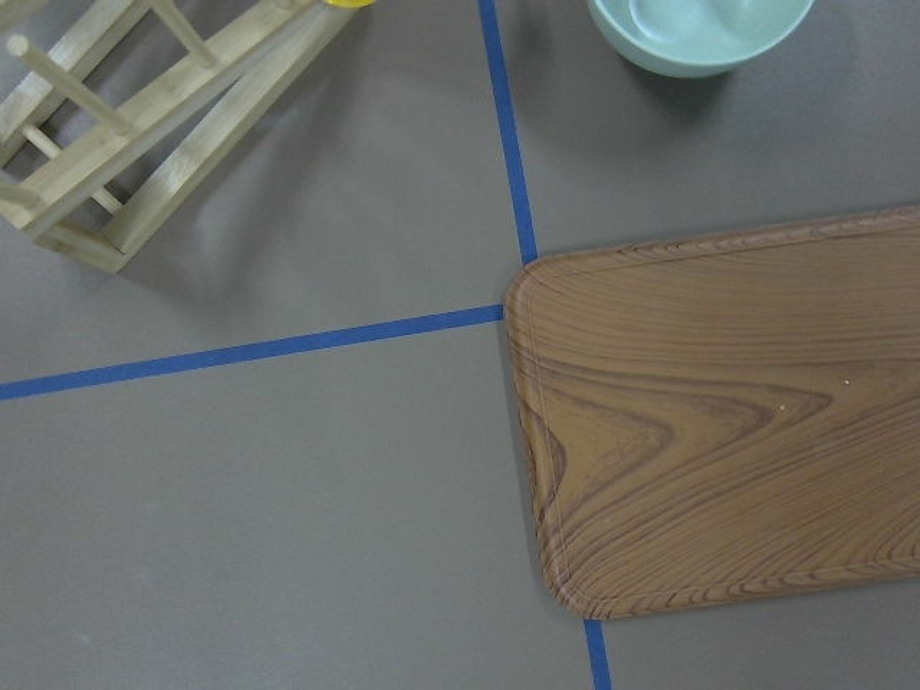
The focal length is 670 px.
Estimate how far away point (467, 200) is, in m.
0.416
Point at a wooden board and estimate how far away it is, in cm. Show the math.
Position in the image: (720, 387)
Edges: (709, 237), (759, 597)
Size in the image = sqrt((759 - 709)^2 + (597 - 237)^2) = 363 px
Actual size ≈ 21.3 cm
Distance = focal length * actual size / size in the image = 670 * 21.3 / 363 = 39.3 cm
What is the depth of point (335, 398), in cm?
40.9
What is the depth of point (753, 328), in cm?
39.7
